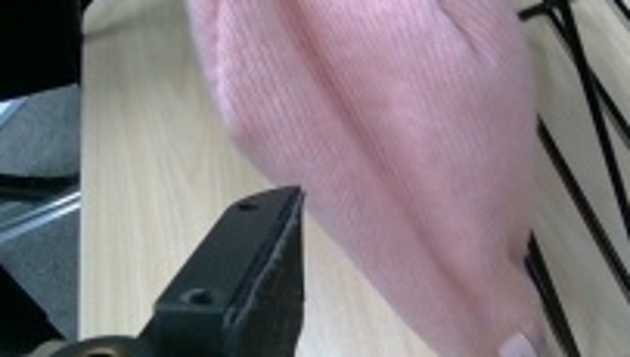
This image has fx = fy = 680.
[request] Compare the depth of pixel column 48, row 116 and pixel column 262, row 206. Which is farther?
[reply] pixel column 48, row 116
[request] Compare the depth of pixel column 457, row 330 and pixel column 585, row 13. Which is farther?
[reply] pixel column 585, row 13
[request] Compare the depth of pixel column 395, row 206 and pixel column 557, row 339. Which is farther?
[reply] pixel column 557, row 339
